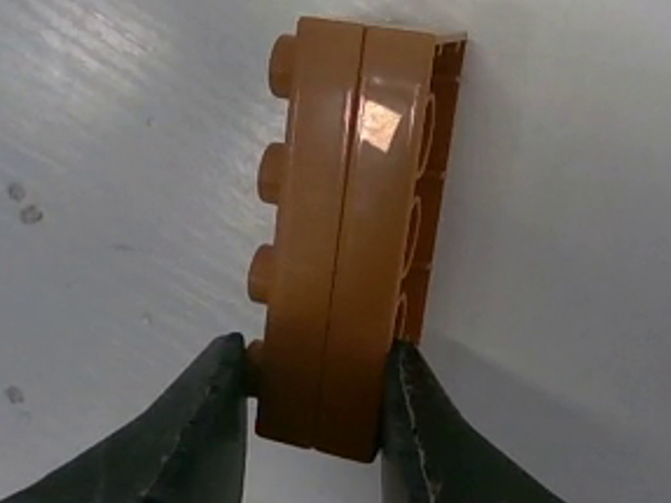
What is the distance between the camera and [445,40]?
136mm

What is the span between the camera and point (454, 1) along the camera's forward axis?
0.152 metres

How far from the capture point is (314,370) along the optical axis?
14.1 centimetres

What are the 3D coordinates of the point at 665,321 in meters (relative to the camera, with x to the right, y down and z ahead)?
(0.057, 0.012, 0.157)

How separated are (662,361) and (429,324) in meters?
0.041

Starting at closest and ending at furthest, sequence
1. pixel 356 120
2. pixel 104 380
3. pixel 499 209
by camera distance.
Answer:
pixel 356 120 → pixel 499 209 → pixel 104 380

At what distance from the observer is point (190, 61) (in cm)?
16.4

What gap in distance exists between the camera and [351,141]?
0.133 meters

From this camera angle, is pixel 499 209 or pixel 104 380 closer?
pixel 499 209

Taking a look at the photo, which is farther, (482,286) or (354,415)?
(482,286)

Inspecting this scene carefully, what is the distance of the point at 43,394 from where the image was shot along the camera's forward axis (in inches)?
7.39

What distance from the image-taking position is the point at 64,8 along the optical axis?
16.7 centimetres

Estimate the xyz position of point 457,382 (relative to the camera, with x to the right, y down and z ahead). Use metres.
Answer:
(0.022, 0.024, 0.167)

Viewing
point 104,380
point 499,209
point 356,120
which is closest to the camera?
point 356,120

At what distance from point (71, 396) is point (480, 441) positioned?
0.363 feet

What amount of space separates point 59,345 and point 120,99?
51mm

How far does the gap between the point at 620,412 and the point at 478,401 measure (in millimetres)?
25

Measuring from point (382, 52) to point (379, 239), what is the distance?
27 mm

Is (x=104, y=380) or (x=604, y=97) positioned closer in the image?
(x=604, y=97)

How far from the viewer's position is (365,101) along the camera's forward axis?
13.2cm

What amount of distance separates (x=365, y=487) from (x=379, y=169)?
0.236 feet

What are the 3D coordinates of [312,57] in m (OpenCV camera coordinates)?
(-0.003, -0.028, 0.133)

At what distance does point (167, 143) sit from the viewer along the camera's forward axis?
169mm
